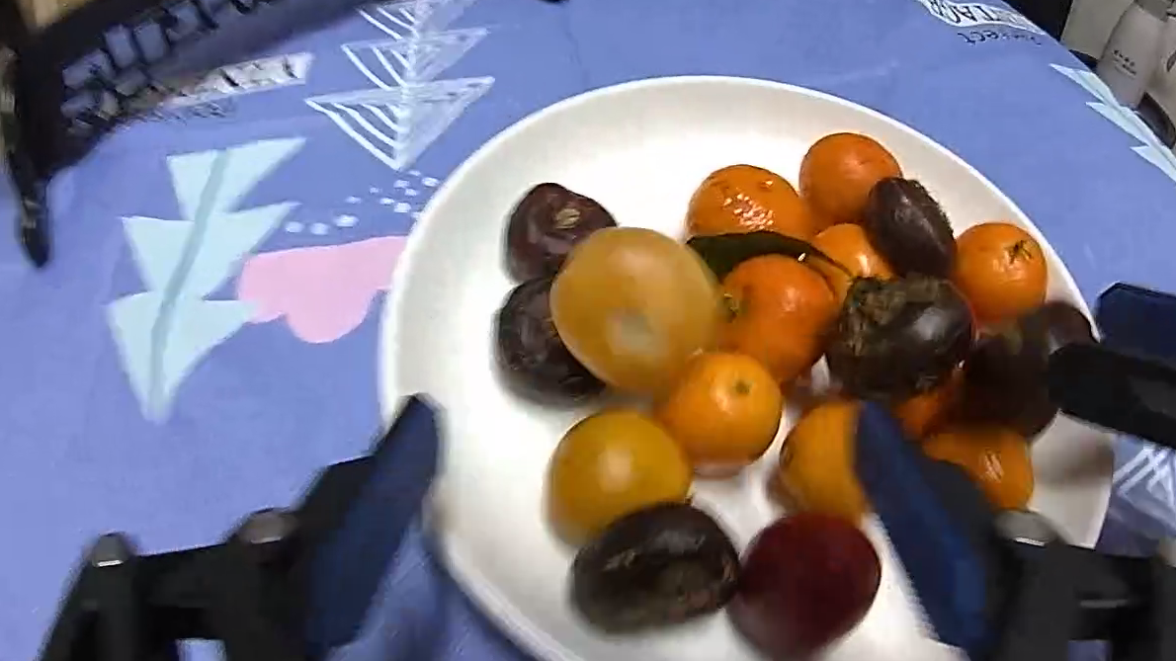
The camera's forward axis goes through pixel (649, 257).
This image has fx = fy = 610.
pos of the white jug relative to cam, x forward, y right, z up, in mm (958, 1108, 444)
